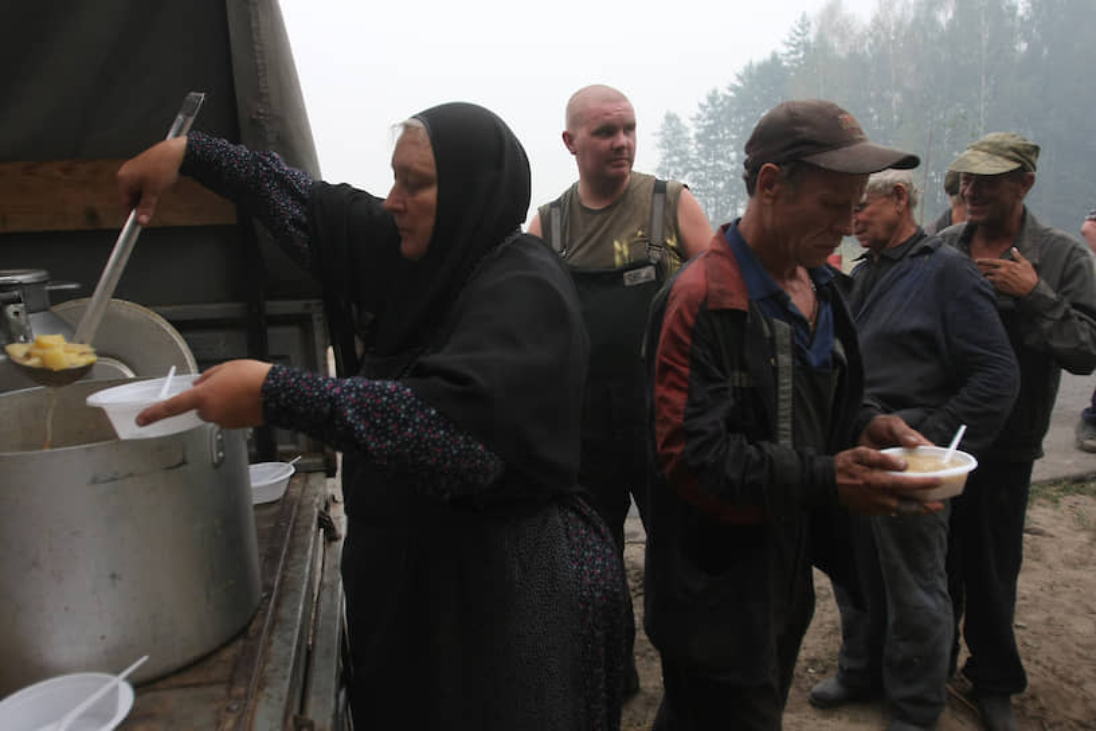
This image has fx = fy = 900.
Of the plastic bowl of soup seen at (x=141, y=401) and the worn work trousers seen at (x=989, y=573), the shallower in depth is the plastic bowl of soup.
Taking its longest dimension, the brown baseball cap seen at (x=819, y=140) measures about 0.28 m.
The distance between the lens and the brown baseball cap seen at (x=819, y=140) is 1.50 m.
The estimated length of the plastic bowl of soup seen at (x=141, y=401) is 0.15 m.
